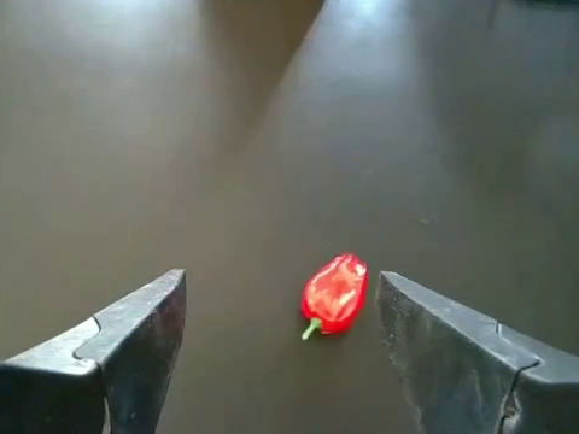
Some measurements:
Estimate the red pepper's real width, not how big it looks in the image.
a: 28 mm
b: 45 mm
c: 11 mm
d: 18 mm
a
